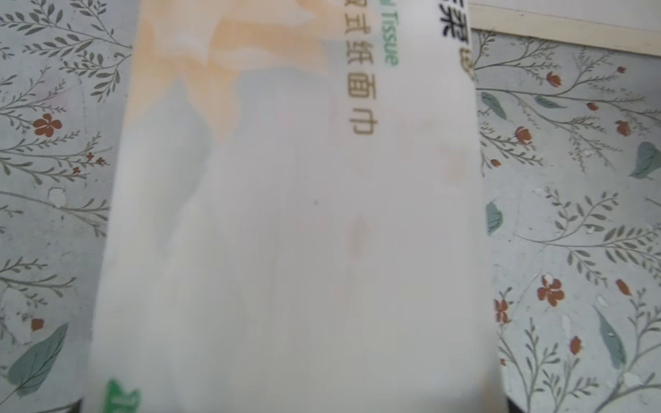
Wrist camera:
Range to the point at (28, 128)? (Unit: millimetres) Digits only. 190
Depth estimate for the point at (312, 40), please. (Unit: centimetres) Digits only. 8.2
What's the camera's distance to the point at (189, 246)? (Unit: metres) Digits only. 0.068
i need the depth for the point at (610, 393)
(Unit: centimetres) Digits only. 21.3
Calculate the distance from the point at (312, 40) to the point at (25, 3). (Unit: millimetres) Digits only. 241
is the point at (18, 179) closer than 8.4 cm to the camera no
